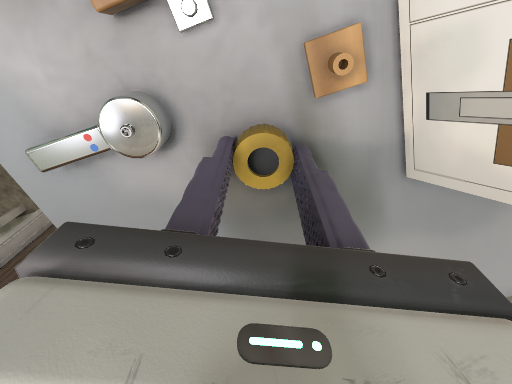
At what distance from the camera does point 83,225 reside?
0.253 ft

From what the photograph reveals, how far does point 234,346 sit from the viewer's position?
51 mm

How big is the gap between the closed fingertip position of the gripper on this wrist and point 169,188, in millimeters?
88

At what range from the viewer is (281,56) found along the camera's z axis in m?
0.174

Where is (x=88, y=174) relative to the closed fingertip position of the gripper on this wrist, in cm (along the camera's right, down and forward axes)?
(-14.8, 1.4, 1.5)

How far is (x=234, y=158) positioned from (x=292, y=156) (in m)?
0.042

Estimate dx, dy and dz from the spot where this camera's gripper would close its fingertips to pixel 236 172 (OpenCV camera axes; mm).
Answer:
(-20, 15, -12)

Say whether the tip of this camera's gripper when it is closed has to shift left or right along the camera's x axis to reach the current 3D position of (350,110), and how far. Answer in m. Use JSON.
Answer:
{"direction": "right", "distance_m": 0.064}

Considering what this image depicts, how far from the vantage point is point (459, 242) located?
0.252m

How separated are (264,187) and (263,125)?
0.047 metres

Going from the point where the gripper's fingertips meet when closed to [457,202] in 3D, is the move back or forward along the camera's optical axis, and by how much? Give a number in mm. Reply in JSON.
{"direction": "forward", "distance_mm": 23}

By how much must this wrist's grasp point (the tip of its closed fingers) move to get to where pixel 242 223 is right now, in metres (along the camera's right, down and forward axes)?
(-0.018, 0.059, 0.038)

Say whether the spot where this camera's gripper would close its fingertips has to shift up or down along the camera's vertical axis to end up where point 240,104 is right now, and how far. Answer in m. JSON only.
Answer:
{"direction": "up", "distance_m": 0.035}

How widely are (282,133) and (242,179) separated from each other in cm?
4.5

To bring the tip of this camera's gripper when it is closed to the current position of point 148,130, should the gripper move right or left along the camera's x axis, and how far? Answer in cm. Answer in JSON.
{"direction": "left", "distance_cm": 8.0}

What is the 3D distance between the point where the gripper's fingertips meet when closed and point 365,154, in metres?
0.082

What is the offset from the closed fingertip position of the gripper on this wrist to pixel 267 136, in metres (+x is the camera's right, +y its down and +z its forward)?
(0.002, -0.009, -0.026)

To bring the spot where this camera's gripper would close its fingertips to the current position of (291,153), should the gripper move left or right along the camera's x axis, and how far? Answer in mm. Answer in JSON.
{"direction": "right", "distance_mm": 20}

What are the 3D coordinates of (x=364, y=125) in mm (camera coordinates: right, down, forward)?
(82, -50, 197)

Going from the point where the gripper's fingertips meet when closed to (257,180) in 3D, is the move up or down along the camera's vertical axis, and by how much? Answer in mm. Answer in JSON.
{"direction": "down", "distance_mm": 21}
